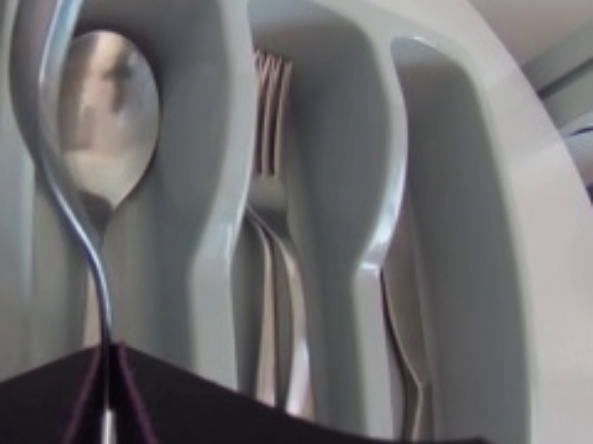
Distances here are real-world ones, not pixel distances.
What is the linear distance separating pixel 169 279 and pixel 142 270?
0.012 meters

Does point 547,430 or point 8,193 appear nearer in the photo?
point 8,193

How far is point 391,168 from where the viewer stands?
0.198 m

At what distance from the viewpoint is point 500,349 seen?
0.714ft

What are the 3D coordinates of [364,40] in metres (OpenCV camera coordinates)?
(0.028, -0.066, 0.203)

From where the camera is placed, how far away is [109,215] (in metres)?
0.169

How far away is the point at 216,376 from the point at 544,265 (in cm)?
27.0

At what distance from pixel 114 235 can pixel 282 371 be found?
0.075 meters

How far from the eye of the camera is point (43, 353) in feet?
0.489

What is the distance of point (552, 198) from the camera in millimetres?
387

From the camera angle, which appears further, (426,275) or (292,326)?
(426,275)

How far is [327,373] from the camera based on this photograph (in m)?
0.199

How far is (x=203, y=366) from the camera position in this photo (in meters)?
0.158

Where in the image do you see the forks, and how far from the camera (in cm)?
[275, 252], 20.2 cm

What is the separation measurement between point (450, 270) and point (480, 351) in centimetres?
3.7

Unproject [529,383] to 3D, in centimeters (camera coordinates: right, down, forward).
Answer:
(9.8, 6.3, 20.8)

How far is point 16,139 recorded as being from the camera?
112 mm

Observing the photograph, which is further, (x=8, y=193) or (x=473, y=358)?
(x=473, y=358)

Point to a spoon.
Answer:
[77, 67]
